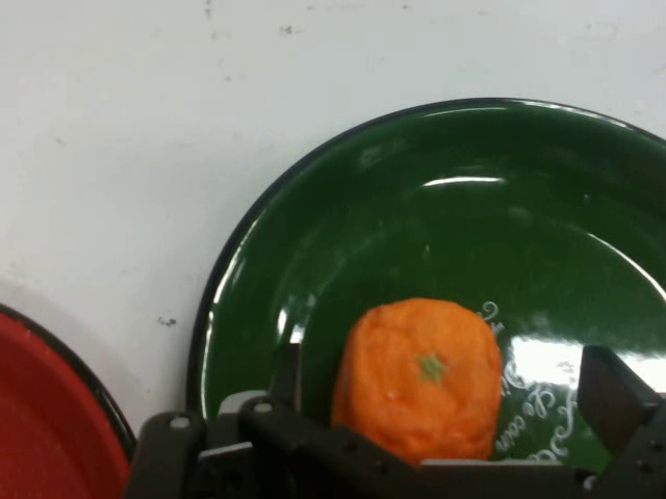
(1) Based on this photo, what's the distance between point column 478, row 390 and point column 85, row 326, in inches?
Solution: Roughly 6.0 in.
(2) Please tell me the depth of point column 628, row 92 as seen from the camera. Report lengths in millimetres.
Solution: Approximately 291 mm.
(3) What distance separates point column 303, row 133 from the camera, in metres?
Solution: Its depth is about 0.285 m.
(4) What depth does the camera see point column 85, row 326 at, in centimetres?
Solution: 24.8 cm, roughly.
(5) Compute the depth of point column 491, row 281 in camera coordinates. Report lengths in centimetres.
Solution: Close to 25.2 cm.
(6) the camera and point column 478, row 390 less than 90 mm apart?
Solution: no
